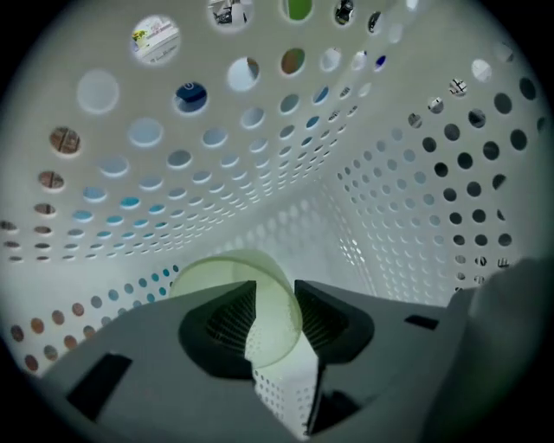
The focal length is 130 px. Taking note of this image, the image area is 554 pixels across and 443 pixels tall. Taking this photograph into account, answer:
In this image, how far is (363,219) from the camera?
0.474 feet

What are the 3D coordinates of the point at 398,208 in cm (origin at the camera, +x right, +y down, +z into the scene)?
(11.1, -1.0, 9.5)

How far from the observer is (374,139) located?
0.084 m

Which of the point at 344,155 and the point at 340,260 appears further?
the point at 340,260

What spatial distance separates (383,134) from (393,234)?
10.0cm

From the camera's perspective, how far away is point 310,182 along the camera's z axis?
16.5cm

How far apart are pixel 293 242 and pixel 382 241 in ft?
0.371

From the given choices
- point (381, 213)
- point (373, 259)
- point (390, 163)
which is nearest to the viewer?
point (390, 163)

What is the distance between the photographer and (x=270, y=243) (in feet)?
0.569

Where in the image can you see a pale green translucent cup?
(221, 271)

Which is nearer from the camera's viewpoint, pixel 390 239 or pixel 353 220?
pixel 390 239

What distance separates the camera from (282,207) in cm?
16.9

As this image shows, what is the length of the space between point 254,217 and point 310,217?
76mm

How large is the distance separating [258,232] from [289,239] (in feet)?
0.142

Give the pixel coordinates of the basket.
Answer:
(260, 131)

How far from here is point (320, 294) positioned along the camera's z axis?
72 mm

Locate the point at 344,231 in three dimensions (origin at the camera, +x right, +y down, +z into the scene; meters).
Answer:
(0.098, 0.018, 0.178)

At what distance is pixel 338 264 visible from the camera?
18.6 centimetres

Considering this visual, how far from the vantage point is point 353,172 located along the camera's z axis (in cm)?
12.4
